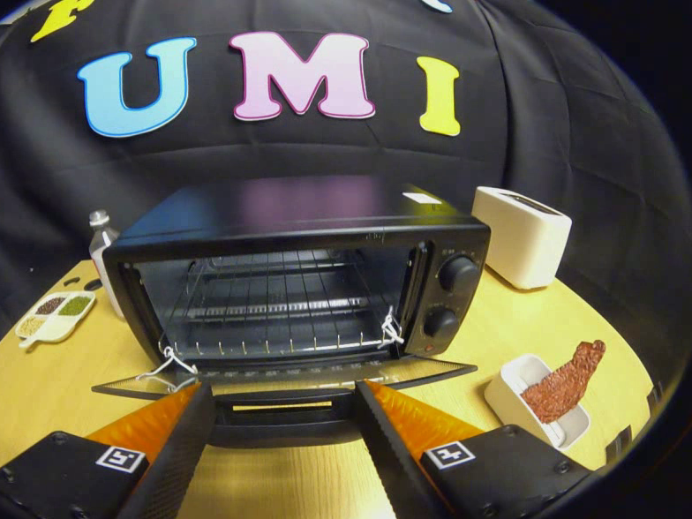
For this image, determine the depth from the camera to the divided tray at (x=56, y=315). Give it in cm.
30.3 centimetres.
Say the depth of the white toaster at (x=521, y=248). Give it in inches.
18.6 inches.
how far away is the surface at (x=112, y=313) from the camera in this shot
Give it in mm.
351 millimetres.
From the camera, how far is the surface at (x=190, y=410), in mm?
92 millimetres.
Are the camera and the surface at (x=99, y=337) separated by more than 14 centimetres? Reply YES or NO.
YES.
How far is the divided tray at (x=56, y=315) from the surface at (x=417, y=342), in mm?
577 millimetres.
